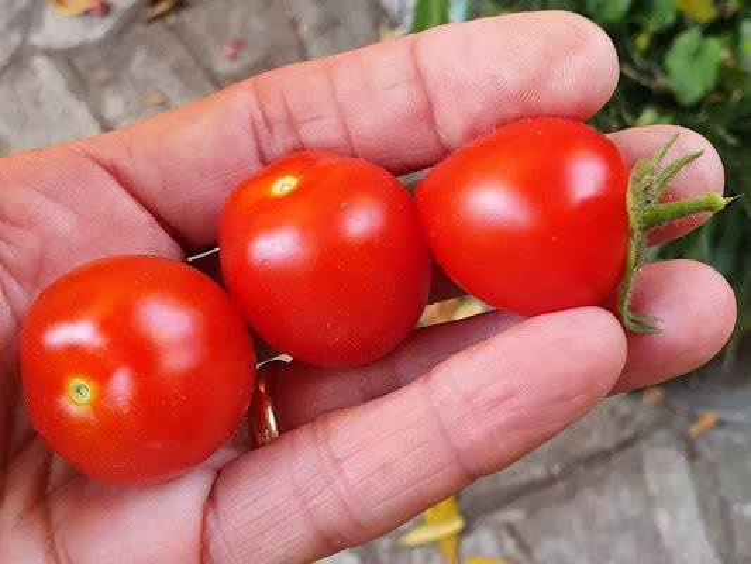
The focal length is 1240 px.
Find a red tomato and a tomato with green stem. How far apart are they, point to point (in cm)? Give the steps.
Red tomato: at (134, 368), depth ≈ 17.9 cm
Tomato with green stem: at (548, 216), depth ≈ 17.7 cm
Difference in the image plane ≈ 6.3 cm
Depth difference = 17.9 - 17.7 = 0.2 cm
Total distance = sqrt(difference in the image plane^2 + depth difference^2) = sqrt(6.3^2 + 0.2^2) = 6.3 cm
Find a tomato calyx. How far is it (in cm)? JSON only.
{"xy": [654, 217], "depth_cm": 17.6}
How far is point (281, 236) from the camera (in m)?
0.19
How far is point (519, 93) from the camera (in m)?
0.20
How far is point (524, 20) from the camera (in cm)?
20.6
